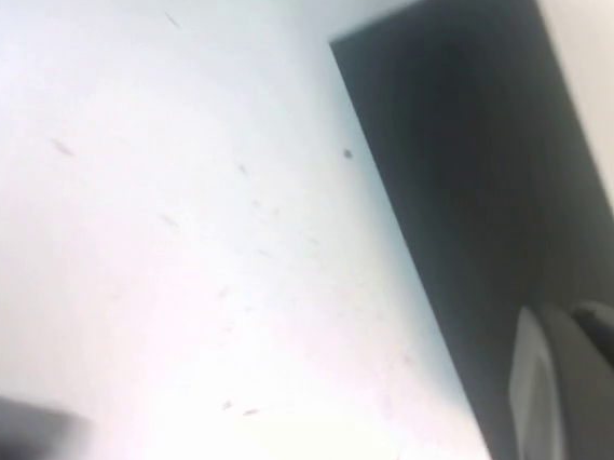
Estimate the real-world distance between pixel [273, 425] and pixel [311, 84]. ~15.3 centimeters
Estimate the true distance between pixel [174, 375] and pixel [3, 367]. ~9.1 centimeters
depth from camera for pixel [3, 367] ~33.1 centimeters
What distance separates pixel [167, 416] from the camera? ~31.0 centimeters
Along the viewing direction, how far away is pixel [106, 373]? ~31.6 centimeters
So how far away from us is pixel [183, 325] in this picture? ~30.5 centimeters
